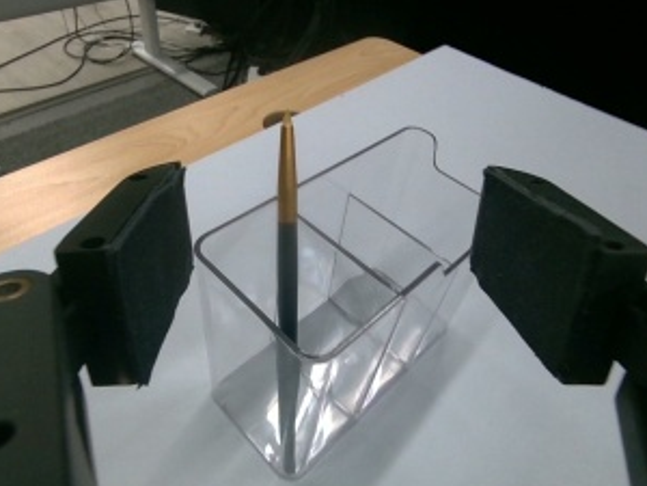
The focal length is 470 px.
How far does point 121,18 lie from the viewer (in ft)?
6.475

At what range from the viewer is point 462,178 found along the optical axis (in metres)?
0.378

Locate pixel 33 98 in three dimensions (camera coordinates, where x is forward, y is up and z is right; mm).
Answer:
(1494, 475, -954)

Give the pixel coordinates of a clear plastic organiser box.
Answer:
[356,307]

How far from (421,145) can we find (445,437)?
139 mm

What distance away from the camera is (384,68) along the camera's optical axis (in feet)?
1.812

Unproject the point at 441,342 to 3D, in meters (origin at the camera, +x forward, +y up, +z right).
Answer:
(0.264, -0.055, 0.065)

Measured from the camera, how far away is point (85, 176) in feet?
1.167

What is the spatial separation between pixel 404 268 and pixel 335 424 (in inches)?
2.84

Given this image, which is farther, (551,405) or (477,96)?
(477,96)

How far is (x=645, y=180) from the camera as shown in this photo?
405 mm

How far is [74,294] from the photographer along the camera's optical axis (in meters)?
0.074

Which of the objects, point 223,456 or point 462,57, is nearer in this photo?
point 223,456

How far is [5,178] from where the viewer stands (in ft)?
1.126

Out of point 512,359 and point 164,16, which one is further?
point 164,16

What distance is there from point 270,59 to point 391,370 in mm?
1658

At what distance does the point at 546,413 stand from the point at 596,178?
0.796ft

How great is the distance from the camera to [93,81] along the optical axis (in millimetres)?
1616
